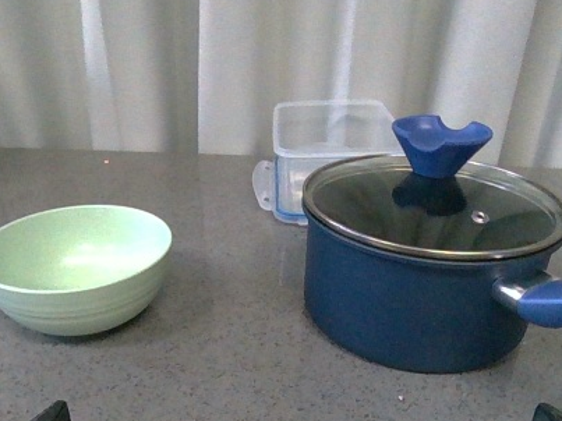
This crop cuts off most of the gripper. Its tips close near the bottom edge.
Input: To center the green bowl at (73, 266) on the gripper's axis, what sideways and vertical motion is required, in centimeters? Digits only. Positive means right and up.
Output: -14.5, -13.4
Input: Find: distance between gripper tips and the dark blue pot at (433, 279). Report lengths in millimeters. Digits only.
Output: 233
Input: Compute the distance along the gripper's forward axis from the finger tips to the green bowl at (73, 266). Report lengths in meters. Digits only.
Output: 0.316
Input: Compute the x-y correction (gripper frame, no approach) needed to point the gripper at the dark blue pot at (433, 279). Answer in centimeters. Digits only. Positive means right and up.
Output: 9.6, -7.9
